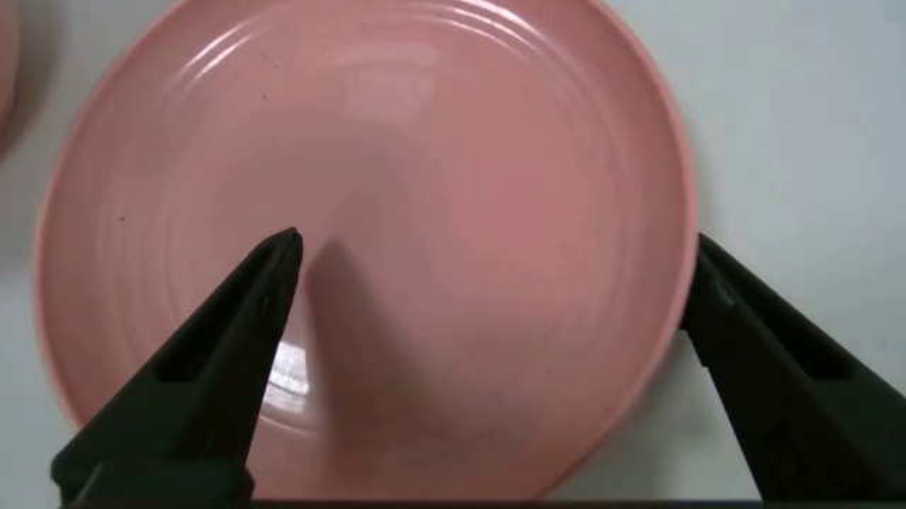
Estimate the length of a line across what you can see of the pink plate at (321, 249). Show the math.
True size ≈ 17.0 cm
Endpoints: (37, 249), (697, 249)
Size in the image = 697 − 37 = 660 px
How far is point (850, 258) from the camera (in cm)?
10.9
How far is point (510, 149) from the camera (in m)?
0.130
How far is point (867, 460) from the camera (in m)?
0.061
